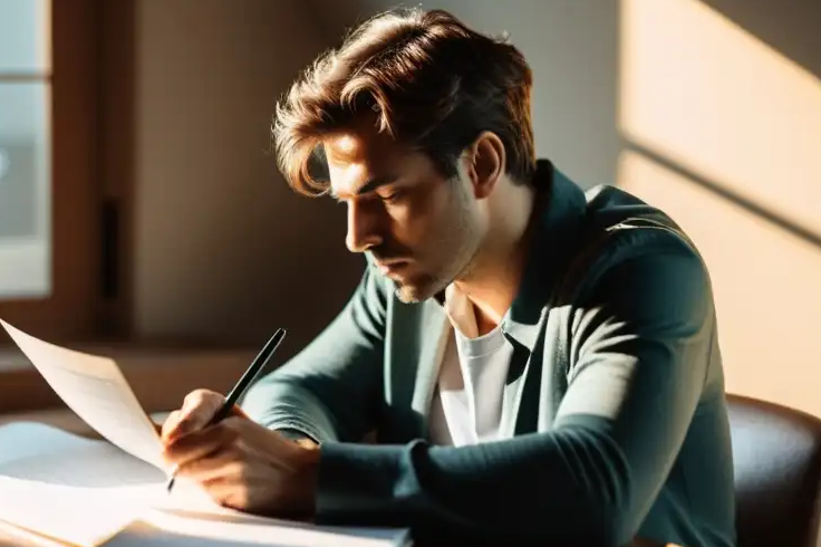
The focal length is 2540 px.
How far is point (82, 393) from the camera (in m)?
2.184
